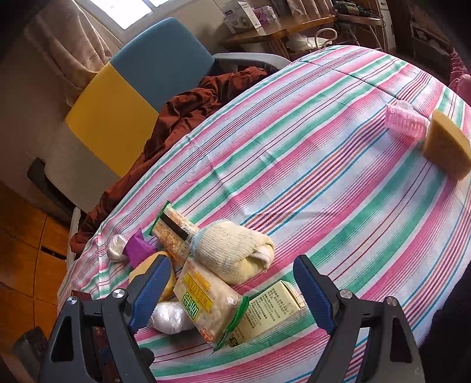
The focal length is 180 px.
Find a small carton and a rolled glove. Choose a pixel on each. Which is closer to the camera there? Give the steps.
Small carton: at (271, 309), depth ~ 12.4 cm
Rolled glove: at (232, 250), depth ~ 15.4 cm
Comparison: 12.4 < 15.4
Closer: small carton
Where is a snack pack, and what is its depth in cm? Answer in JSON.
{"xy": [206, 306], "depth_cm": 13.3}
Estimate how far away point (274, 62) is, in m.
0.40
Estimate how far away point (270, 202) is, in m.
0.21
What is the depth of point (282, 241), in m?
0.18
